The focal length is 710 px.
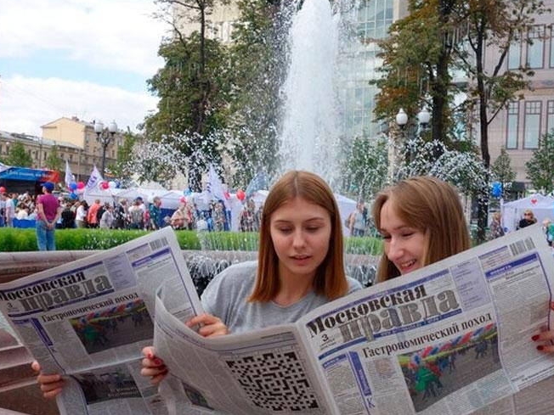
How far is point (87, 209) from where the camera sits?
2072 cm

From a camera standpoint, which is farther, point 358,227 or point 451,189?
point 358,227

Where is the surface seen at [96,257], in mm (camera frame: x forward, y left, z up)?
(1668, 417, -116)

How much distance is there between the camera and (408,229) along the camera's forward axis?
1.96 metres

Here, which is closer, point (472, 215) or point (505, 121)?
point (472, 215)

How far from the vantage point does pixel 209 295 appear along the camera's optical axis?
2142 millimetres

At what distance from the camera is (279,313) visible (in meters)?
2.06

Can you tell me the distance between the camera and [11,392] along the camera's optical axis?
3.36m

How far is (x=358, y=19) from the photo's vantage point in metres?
46.5

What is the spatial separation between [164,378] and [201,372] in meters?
0.18

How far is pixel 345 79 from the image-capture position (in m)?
36.7

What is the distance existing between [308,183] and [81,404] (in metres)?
0.85

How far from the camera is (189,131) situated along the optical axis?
28814 millimetres

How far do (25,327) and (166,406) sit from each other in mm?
401

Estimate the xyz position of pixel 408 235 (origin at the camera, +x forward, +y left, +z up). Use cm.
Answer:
(196, -37, -8)

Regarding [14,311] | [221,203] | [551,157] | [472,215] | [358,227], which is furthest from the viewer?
[551,157]

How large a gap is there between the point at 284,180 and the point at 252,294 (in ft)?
1.13

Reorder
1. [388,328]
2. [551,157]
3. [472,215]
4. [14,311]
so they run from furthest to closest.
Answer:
[551,157] → [472,215] → [14,311] → [388,328]

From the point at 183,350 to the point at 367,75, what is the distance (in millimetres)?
43678

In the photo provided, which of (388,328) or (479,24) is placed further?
(479,24)

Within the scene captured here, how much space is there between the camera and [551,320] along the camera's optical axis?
1427 millimetres

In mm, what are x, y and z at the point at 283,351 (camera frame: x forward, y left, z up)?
(1358, -13, -276)

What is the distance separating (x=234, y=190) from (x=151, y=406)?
81.8 ft
